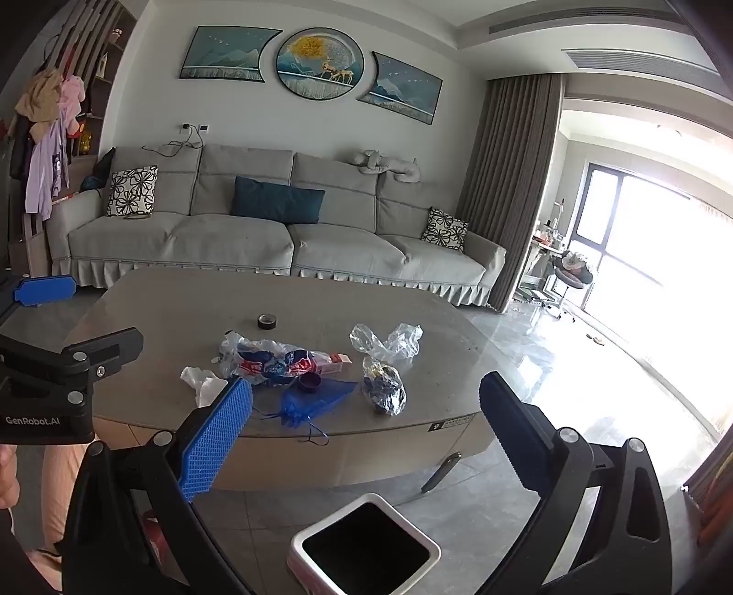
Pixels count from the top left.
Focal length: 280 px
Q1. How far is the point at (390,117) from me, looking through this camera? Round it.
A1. 2.16m

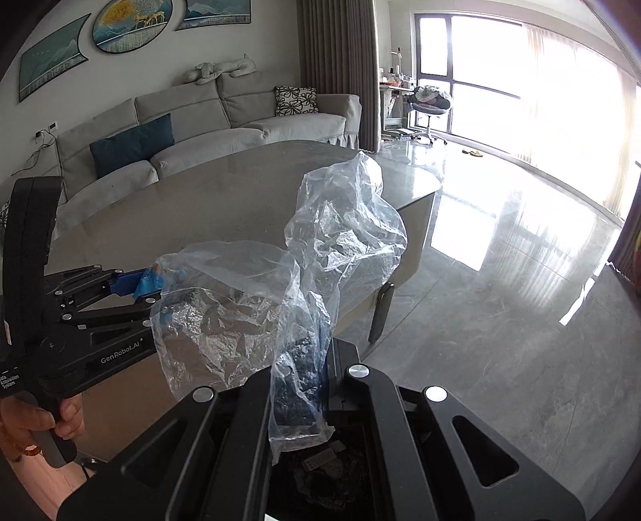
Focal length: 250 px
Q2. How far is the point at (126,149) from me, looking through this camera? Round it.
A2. 1.13m

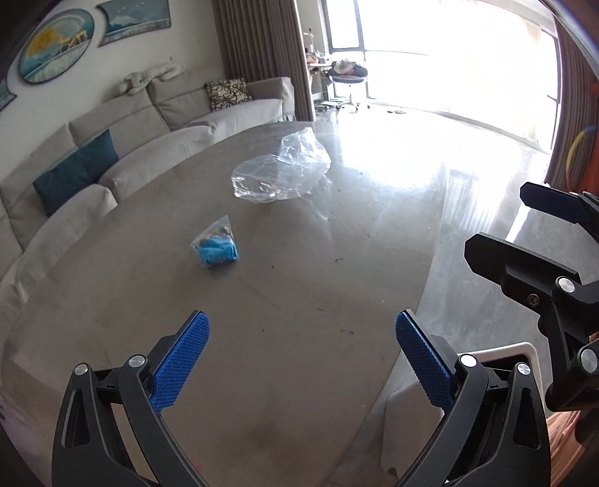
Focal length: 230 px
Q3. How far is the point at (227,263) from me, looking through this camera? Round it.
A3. 0.25m

